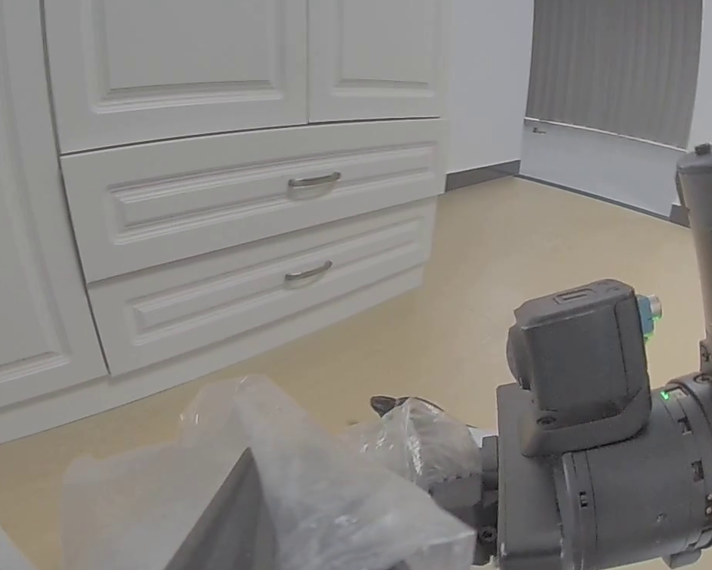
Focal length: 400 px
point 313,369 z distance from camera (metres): 0.774
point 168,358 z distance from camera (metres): 0.641
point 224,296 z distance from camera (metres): 0.661
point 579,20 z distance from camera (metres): 5.189
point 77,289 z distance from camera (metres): 0.477
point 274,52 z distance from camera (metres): 0.542
